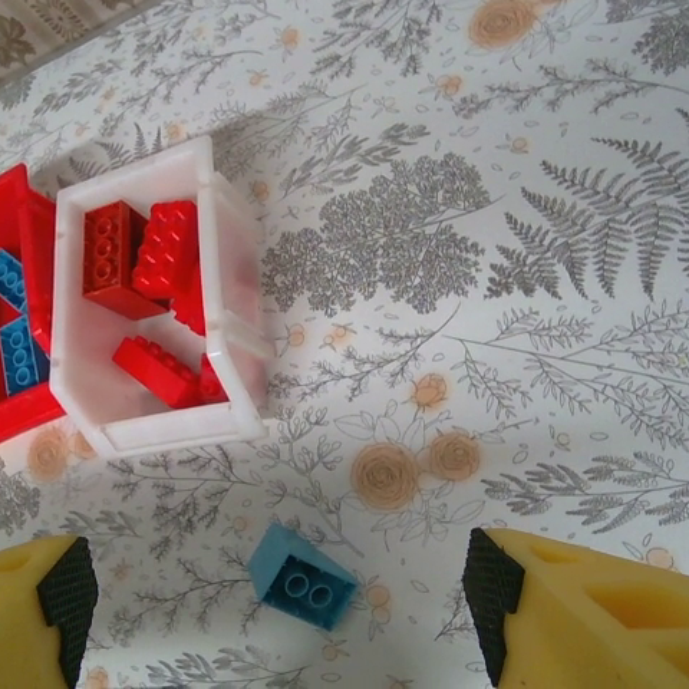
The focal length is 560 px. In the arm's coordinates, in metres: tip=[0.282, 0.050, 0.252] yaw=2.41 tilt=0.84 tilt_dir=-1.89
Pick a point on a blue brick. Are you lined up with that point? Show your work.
Blue brick: at (300, 577)
Where the gripper would land if lowered vertically: (458, 532)
Offset right in the picture ≈ -0.080 m
Offset up in the picture ≈ -0.021 m
Picture right, in the arm's axes = (cos(yaw), sin(yaw)) = (cos(2.41), sin(2.41)) = (-0.744, 0.668)
Picture up, in the arm's axes = (-sin(yaw), cos(yaw)) = (-0.668, -0.744)
Move = offset right · picture right + offset up · picture up = -0.080 · (-0.744, 0.668) + (-0.021) · (-0.668, -0.744) = (0.074, -0.038) m
Goal = tip + move = (0.282, 0.050) + (0.074, -0.038) = (0.356, 0.012) m
Distance to move = √(0.074² + (-0.038)²) = 0.083 m
Lined up (within 0.02 m)? 0.083 ≥ 0.02, so no
